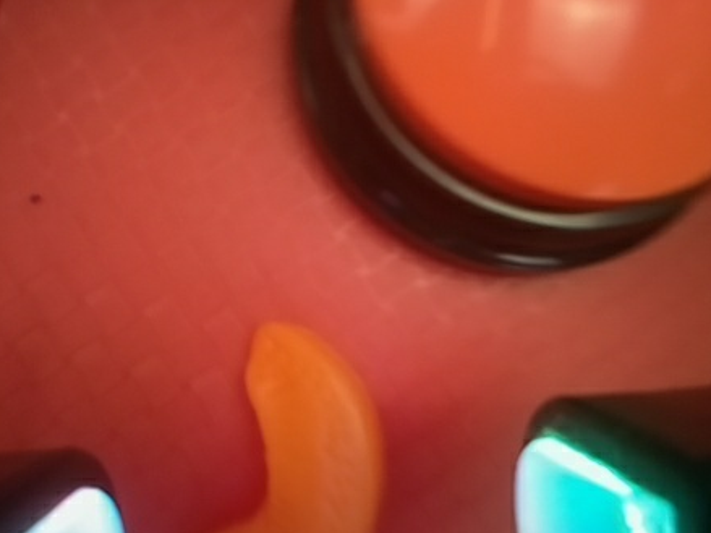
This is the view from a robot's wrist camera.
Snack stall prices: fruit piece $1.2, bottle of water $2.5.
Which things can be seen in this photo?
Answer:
There is an orange dome with a black rim, a curved orange piece, and two dark gripper tips with shiny pale or teal faces.
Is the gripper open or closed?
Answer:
Open
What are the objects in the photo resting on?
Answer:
They are resting on a red, lightly textured surface.
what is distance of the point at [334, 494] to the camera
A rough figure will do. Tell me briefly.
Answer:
The distance from the camera to the point at [334, 494] is 9 centimetres.
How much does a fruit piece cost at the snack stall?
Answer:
$1.2
